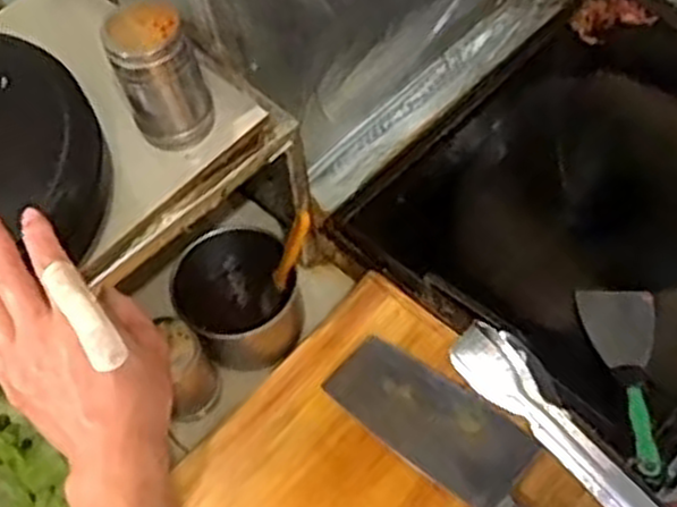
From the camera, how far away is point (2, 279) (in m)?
0.535

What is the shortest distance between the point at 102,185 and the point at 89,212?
0.106ft

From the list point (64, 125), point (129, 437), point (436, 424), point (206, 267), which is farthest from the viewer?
point (206, 267)

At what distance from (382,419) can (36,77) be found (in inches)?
17.11

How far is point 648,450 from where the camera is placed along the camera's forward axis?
76.1 cm

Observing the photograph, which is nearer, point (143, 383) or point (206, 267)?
point (143, 383)

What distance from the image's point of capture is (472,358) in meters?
0.620

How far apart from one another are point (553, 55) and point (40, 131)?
68.6 centimetres

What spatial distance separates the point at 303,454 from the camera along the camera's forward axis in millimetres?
845

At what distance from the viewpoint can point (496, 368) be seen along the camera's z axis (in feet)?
1.998

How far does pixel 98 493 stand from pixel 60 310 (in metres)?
0.111

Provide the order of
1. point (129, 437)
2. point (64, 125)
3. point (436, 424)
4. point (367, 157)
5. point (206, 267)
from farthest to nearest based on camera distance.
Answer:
point (367, 157) → point (206, 267) → point (436, 424) → point (64, 125) → point (129, 437)

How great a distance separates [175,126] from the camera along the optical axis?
72.7cm

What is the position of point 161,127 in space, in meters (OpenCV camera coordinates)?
(-0.146, -0.104, 0.727)

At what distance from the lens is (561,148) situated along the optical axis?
0.997 m

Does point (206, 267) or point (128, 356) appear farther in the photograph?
point (206, 267)

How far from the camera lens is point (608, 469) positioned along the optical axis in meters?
0.567

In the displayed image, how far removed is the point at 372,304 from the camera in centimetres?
90.9

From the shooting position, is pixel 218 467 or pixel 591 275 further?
pixel 591 275

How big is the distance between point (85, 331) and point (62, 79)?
245 millimetres

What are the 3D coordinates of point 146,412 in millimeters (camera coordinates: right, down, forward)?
(-114, 94, 517)

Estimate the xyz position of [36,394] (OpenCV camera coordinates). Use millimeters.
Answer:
(-181, 85, 525)

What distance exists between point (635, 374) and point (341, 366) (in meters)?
0.291
